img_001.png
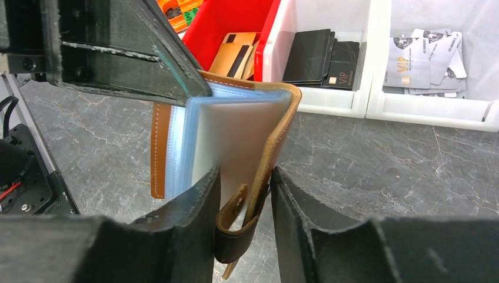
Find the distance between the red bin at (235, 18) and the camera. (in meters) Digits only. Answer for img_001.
0.412
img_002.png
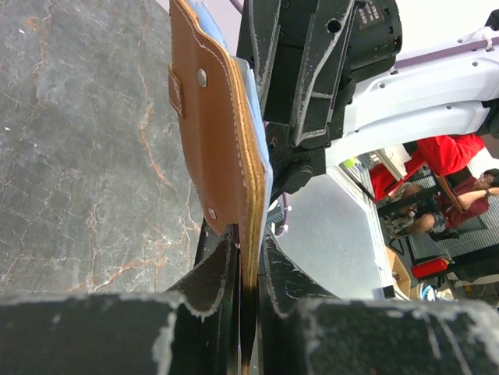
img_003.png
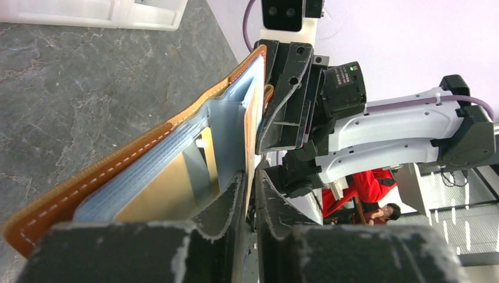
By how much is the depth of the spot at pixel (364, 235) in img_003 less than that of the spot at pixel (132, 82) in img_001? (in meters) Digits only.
0.112
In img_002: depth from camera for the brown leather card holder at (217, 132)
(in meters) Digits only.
0.113
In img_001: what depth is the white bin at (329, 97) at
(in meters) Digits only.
0.287
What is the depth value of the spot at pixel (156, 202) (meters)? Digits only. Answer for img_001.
0.320
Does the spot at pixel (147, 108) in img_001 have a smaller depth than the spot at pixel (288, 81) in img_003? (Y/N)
N
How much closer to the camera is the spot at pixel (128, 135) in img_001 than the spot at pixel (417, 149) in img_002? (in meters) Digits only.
1.018
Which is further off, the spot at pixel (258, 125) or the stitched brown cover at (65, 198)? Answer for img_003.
spot at pixel (258, 125)
